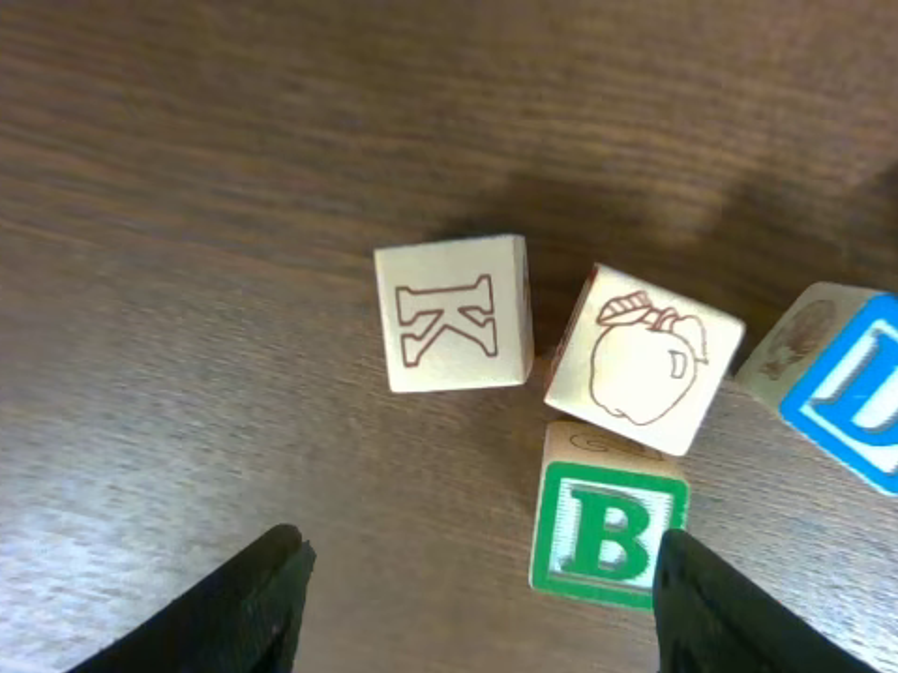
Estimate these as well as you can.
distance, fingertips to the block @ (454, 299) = 5.2 centimetres
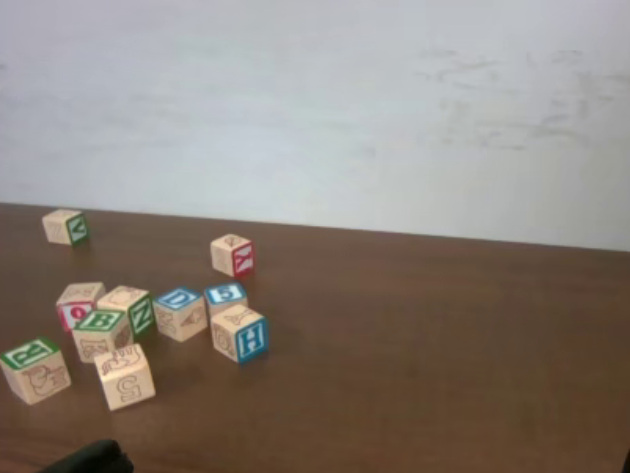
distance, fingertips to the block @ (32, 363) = 33.9 centimetres
